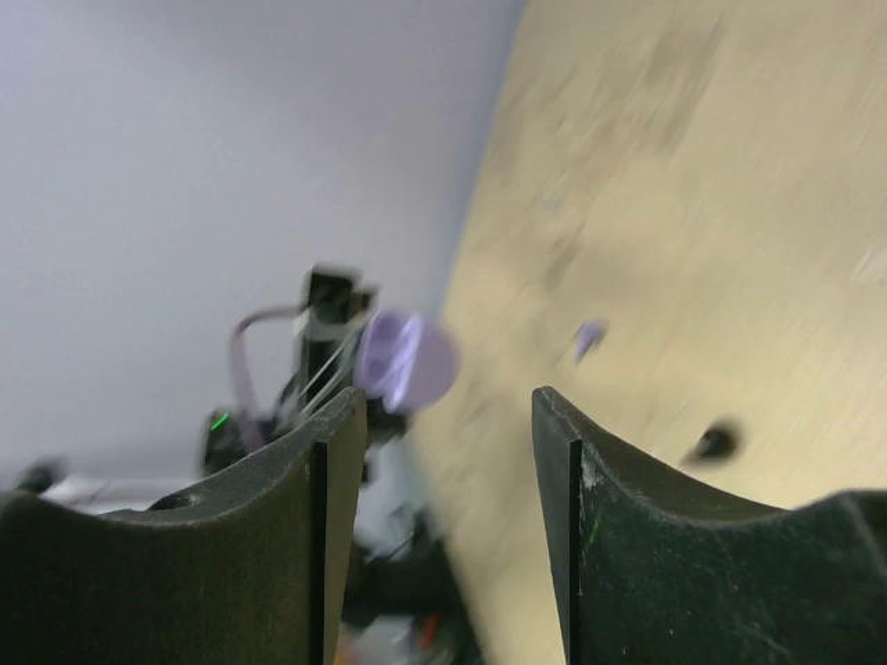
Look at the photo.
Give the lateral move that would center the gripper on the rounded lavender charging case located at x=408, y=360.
Left by 0.8 inches.

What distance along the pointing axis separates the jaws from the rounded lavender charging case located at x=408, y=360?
Around 3.3 inches.

